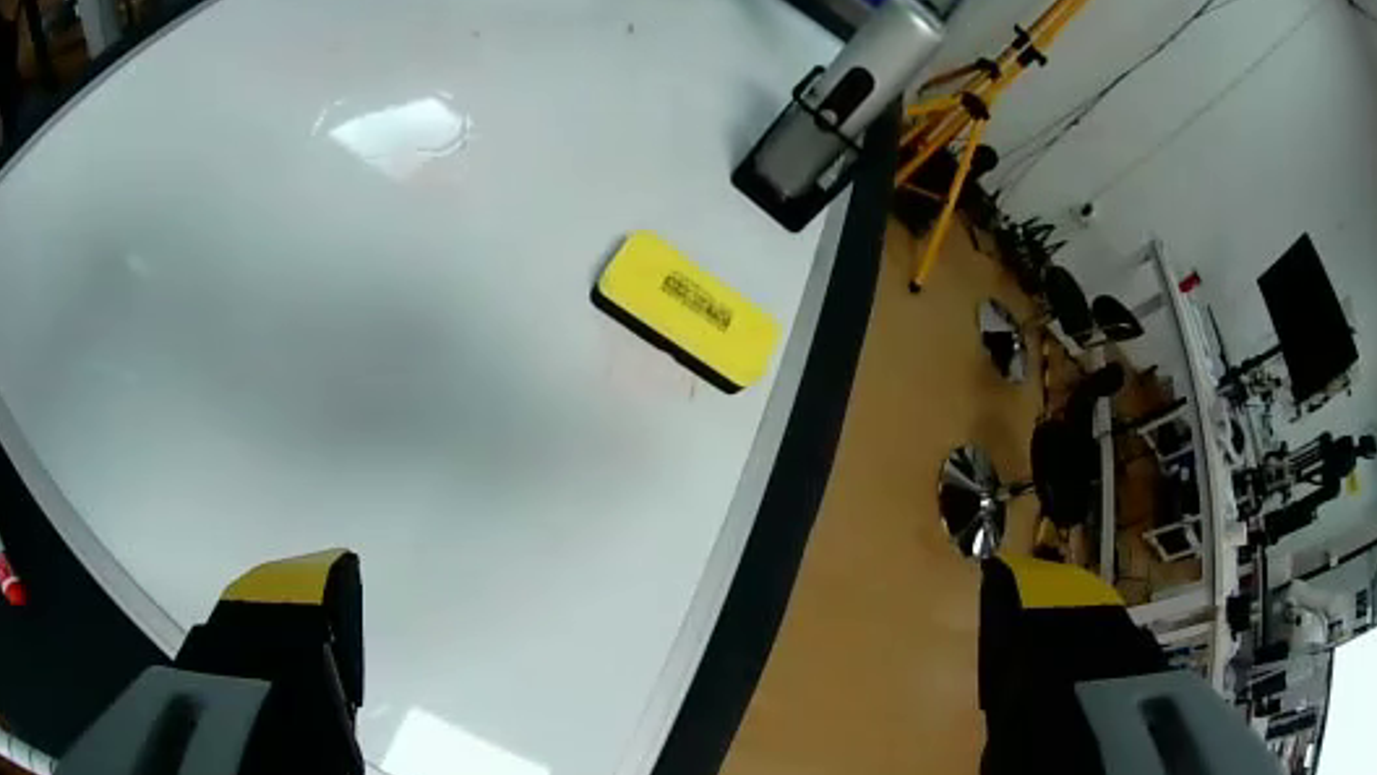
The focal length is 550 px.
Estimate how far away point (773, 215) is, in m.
0.42
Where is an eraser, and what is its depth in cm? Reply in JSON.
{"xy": [689, 311], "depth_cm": 31.7}
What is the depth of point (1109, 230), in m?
2.21
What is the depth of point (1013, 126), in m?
2.09
